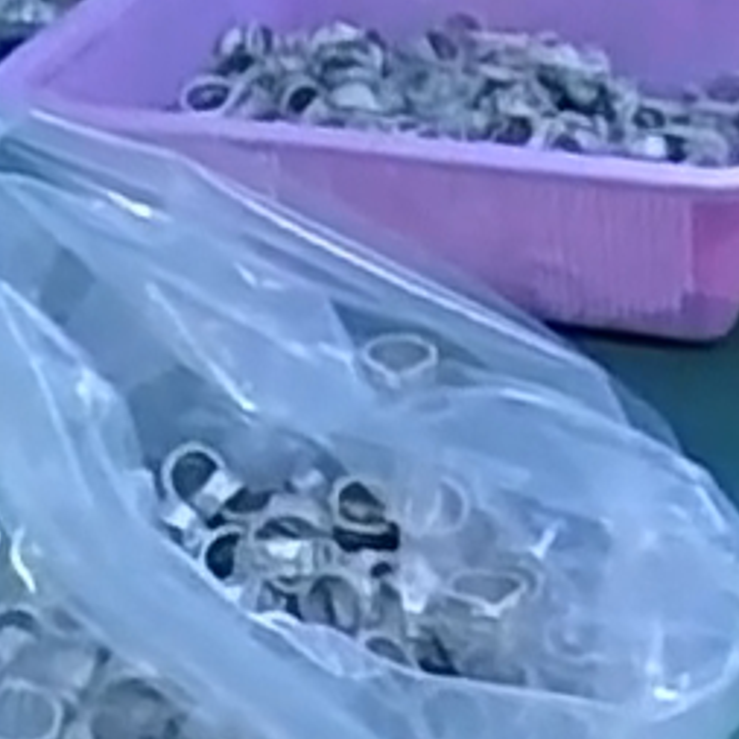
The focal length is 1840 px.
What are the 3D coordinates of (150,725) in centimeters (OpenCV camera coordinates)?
(-5.5, 9.0, 46.2)

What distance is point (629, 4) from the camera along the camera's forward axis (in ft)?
2.408

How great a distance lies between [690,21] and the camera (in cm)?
73.1

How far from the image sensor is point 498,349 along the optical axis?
1.642 feet

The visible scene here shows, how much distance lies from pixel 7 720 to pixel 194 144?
0.225 meters

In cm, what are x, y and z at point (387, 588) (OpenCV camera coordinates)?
(0.5, 5.8, 48.5)

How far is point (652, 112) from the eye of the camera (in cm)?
71.3

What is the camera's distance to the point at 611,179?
57.1 cm

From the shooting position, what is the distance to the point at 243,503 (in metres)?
0.555

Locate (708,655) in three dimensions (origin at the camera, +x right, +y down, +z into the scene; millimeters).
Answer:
(75, 63, 405)

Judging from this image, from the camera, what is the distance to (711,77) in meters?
0.729

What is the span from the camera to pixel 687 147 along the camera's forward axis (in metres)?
0.690

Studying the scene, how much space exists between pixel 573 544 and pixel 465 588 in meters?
0.035

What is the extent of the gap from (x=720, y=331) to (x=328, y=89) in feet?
0.703

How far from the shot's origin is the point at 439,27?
0.787 metres

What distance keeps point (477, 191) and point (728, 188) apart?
3.31 inches
